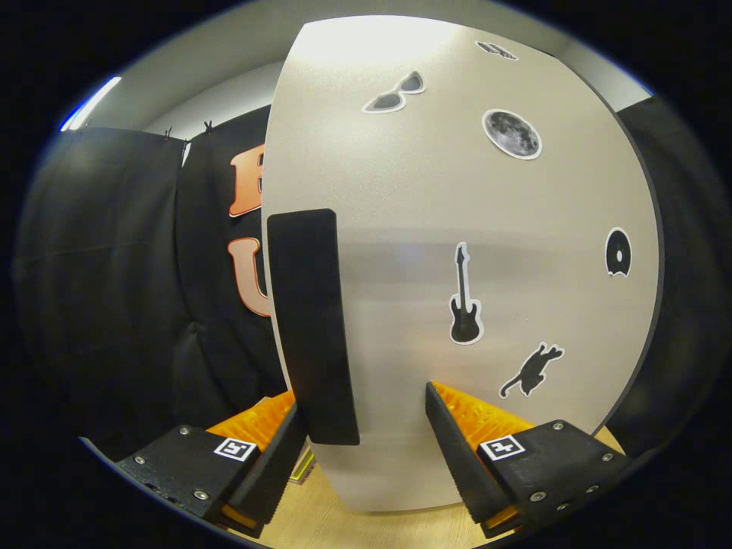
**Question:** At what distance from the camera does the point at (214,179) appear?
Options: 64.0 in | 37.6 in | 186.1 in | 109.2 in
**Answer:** 37.6 in

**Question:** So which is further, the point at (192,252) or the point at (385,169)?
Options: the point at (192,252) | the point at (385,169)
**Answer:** the point at (192,252)

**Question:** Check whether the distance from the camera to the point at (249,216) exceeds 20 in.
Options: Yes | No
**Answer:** Yes

